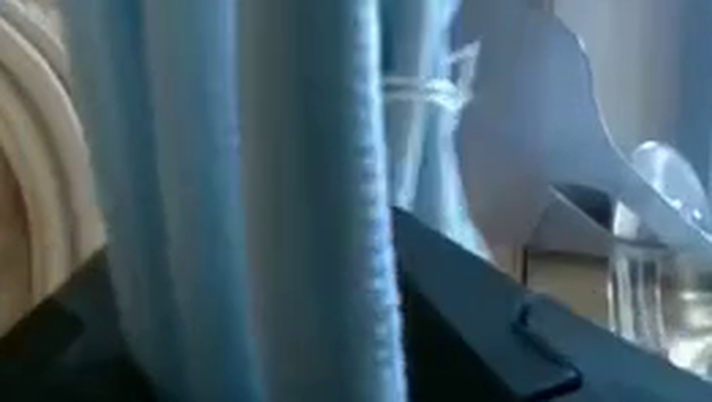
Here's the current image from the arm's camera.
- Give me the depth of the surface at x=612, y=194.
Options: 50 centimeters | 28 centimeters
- 28 centimeters
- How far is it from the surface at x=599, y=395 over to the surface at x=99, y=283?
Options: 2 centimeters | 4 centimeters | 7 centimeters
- 4 centimeters
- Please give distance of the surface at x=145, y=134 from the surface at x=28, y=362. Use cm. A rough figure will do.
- 2 centimeters.
